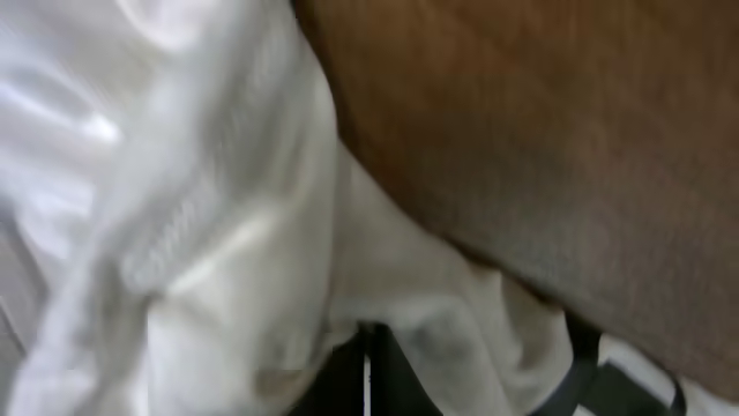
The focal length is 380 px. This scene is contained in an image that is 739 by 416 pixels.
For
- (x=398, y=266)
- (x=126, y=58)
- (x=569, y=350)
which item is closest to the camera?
(x=126, y=58)

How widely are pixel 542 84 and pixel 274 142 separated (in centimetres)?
6.3

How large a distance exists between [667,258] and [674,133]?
0.040 m

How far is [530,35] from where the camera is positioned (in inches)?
3.29

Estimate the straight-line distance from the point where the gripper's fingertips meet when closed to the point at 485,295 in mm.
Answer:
34

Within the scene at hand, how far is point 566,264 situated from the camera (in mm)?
107

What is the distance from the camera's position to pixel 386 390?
2.47 inches

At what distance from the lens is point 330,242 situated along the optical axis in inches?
3.47

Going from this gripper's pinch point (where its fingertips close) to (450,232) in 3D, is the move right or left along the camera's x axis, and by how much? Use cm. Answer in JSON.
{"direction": "right", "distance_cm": 2.1}

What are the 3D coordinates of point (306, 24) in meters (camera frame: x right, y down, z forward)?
(-0.013, -0.036, 0.073)

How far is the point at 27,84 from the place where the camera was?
0.070 metres

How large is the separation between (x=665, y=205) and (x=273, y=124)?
0.366 feet

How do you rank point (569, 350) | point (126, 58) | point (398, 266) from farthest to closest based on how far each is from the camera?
point (569, 350)
point (398, 266)
point (126, 58)

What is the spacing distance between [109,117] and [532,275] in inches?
4.29

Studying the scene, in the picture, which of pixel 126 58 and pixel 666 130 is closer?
pixel 126 58

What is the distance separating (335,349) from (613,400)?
4.22 inches

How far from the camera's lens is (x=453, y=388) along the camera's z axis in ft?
0.343

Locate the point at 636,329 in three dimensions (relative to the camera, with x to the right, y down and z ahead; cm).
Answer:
(8.8, 4.0, 12.2)

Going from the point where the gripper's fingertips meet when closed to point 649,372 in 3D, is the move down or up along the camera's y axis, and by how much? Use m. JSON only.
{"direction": "down", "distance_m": 0.023}

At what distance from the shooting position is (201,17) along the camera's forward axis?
0.227 feet

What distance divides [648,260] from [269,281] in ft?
0.366

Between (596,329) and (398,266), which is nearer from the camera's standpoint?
(398,266)

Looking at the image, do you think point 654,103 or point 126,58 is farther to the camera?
point 654,103

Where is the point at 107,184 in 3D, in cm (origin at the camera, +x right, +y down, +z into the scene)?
(-5.4, -0.5, 7.6)

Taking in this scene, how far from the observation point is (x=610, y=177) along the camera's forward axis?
0.330 feet

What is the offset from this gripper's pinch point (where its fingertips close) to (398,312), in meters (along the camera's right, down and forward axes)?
(0.008, -0.007, 0.001)

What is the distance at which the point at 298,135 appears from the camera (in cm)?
8.1
